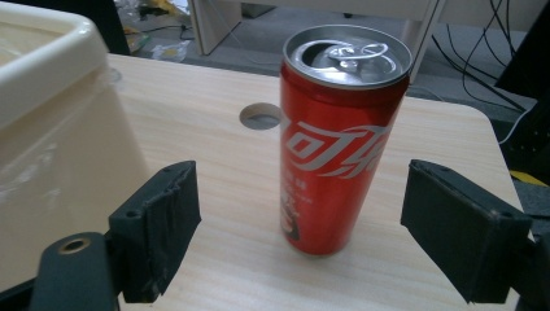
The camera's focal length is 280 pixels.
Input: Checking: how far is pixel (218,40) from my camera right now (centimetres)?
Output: 176.8 centimetres
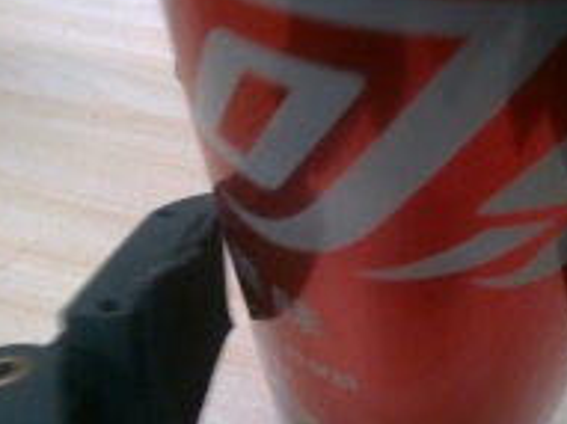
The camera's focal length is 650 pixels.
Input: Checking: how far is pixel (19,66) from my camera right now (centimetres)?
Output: 25.2 centimetres
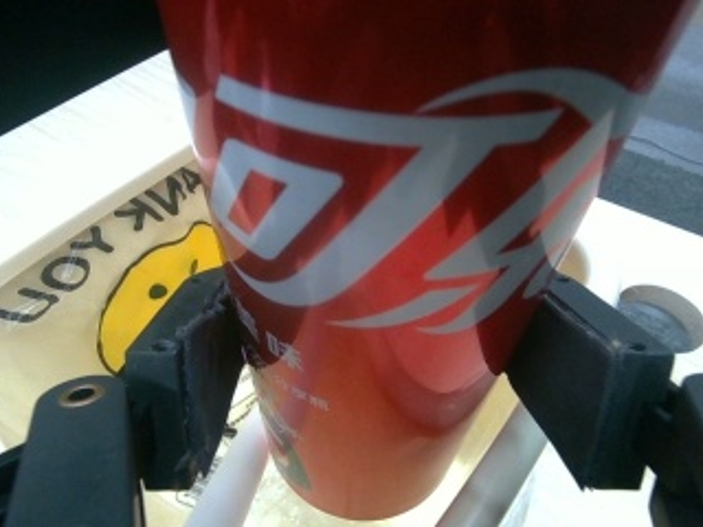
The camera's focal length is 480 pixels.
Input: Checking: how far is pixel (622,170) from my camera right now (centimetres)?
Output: 134.6 centimetres
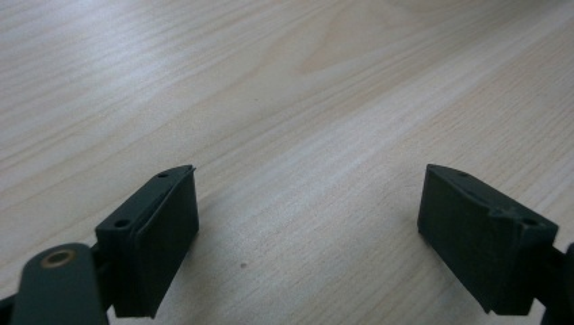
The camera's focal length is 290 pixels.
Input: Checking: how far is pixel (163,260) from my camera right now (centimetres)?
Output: 6.6 centimetres
